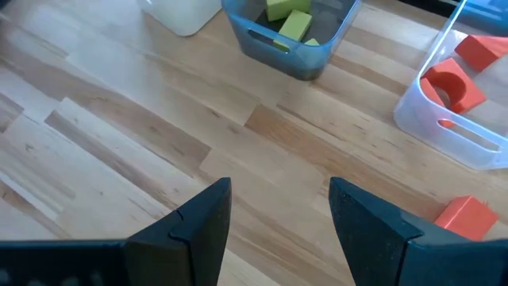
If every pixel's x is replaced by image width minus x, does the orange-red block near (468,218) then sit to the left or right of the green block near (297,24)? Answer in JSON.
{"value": "left"}
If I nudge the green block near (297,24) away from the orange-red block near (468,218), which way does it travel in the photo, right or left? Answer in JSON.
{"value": "left"}
